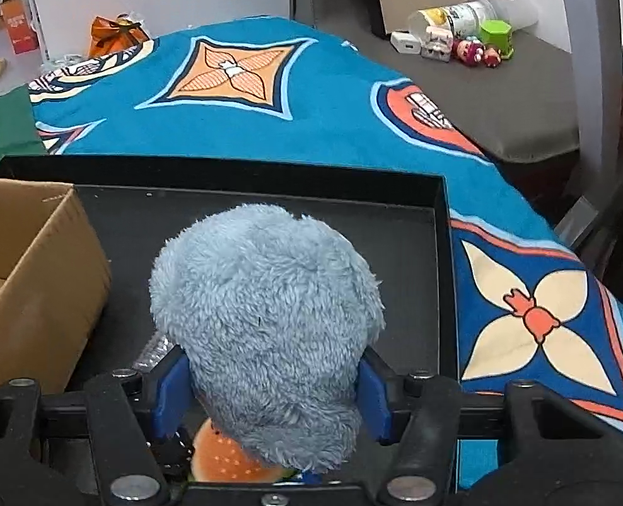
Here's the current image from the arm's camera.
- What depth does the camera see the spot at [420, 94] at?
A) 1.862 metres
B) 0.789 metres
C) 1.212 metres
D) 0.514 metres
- D) 0.514 metres
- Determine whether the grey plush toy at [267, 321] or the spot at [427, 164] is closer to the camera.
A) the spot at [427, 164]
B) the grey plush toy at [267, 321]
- B) the grey plush toy at [267, 321]
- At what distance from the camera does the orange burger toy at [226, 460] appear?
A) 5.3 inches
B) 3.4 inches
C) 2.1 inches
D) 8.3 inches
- D) 8.3 inches
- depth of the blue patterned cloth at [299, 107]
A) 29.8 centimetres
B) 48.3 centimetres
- B) 48.3 centimetres
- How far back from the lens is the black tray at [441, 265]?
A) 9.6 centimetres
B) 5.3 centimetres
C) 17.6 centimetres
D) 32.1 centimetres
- D) 32.1 centimetres
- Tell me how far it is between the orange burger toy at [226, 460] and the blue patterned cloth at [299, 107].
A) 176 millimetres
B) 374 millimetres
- B) 374 millimetres
